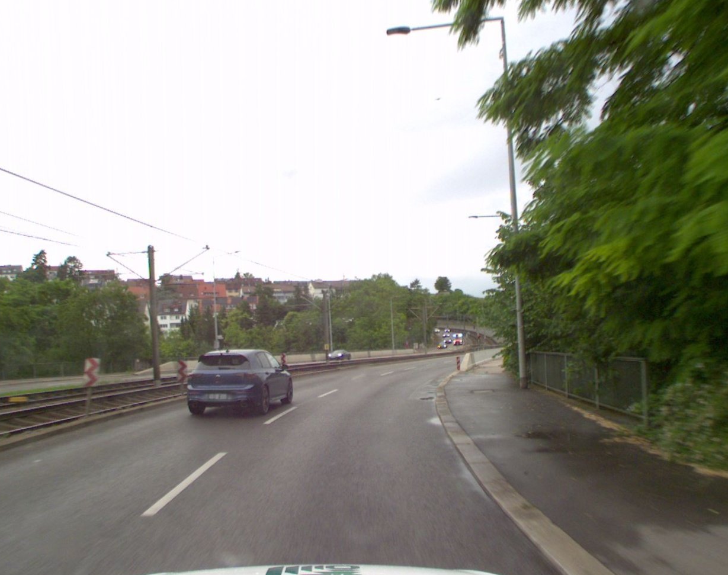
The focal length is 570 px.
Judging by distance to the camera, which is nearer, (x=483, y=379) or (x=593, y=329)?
(x=593, y=329)

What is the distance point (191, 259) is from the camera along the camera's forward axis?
73.6 ft

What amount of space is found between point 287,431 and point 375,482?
12.6 feet

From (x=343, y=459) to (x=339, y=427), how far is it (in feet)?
9.32

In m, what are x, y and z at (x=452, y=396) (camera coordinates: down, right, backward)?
(2.81, 2.19, -14.88)

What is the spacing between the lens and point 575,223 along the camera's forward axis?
7660mm

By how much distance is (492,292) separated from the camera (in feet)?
59.6

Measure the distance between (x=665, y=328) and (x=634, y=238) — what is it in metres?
3.01

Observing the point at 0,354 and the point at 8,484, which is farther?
the point at 0,354

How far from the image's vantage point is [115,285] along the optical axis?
137ft

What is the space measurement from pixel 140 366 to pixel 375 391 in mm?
32736

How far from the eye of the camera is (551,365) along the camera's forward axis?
14891mm

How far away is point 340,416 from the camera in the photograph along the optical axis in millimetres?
11851

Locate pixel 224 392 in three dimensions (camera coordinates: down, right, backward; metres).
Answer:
(2.11, -2.86, -11.23)

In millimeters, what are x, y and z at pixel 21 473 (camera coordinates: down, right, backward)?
(2249, -4237, -6476)

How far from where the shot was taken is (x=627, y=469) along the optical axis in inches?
249

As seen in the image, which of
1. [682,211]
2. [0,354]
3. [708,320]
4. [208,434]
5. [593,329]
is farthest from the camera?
[0,354]

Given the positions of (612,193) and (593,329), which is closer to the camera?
(612,193)

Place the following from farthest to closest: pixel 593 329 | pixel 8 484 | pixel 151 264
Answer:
pixel 151 264 > pixel 593 329 > pixel 8 484

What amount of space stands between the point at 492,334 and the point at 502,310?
1.54 meters

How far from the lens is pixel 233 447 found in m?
8.26

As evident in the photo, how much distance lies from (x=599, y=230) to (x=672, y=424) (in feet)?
9.71

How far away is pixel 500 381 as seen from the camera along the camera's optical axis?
63.3 feet
